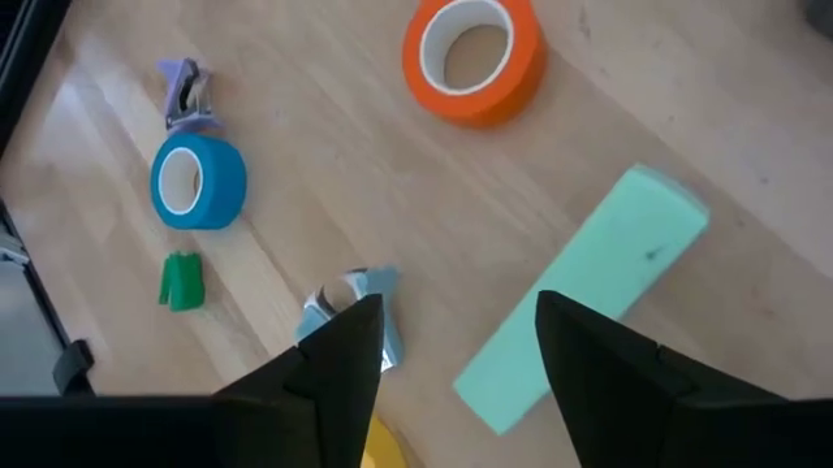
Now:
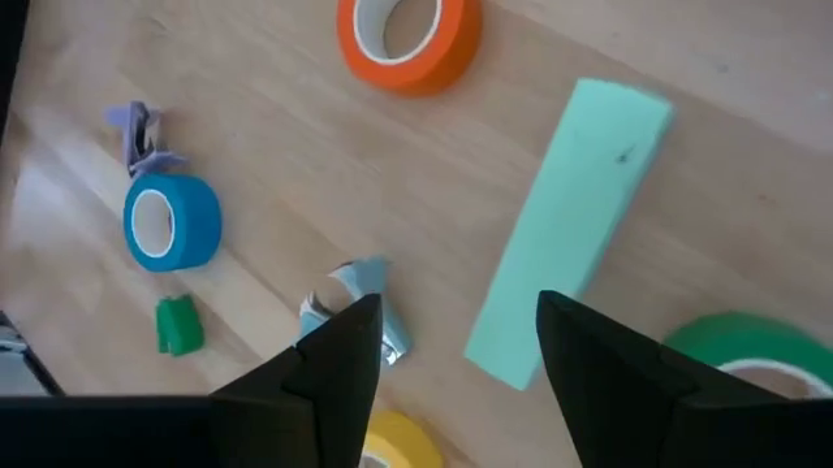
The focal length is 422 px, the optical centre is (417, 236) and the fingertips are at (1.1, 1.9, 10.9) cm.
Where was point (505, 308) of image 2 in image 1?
[504, 354]
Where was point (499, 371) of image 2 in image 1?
[482, 411]
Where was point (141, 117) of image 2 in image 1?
[190, 75]
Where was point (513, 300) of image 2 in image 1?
[514, 349]
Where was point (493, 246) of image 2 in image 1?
[506, 292]
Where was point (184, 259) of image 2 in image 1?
[202, 221]
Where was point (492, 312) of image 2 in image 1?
[491, 354]
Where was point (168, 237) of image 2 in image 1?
[192, 198]
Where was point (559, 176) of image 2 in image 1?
[587, 254]
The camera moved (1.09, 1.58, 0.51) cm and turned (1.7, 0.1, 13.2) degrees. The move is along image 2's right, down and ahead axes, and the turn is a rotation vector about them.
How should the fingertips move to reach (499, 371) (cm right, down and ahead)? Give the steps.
Same point in image 1: (482, 411)
Lens distortion: small
With the camera's turn undone = (482, 411) rotated by (-1.7, -0.1, -13.2) degrees = (522, 406)
Disparity in y = 406 − 371 = 35 px
Pixels from centre = 406 − 236 = 170 px
Depth = (focal length × move down − pixels from centre × move ahead) ÷ disparity = (422 × 1.58 − 170 × 0.51) ÷ 35 = (666.76 − 86.7) ÷ 35 = 580.06 ÷ 35 = 16.6 cm
Right of the camera = (x − centre x) × depth ÷ focal length = (499 − 417) × 16.6 ÷ 422 = 3.2 cm
Down from the camera = (y − centre y) × depth ÷ focal length = (371 − 236) × 16.6 ÷ 422 = 5.3 cm
From the fingertips = (right, down, depth) − fingertips = (3.2, 5.3, 16.6) − (1.1, 1.9, 10.9) = (2.1, 3.4, 5.7) cm
Between the fingers? no
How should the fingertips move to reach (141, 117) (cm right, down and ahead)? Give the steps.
Same point in image 1: (190, 75)
Lens distortion: small
With the camera's turn undone = (190, 75) rotated by (-1.7, -0.1, -13.2) degrees = (162, 144)
Disparity in y = 144 − 117 = 27 px
Pixels from centre = 144 − 236 = -92 px
Depth = (focal length × move down − pixels from centre × move ahead) ÷ disparity = (422 × 1.58 − (-92) × 0.51) ÷ 27 = (666.76 − (-46.92)) ÷ 27 = 713.68 ÷ 27 = 26.4 cm
Right of the camera ≈ -17.5 cm
Down from the camera ≈ -7.5 cm
From the fingertips = (right, down, depth) − fingertips = (-17.5, -7.5, 26.4) − (1.1, 1.9, 10.9) = (-18.6, -9.4, 15.5) cm
Between the fingers? no
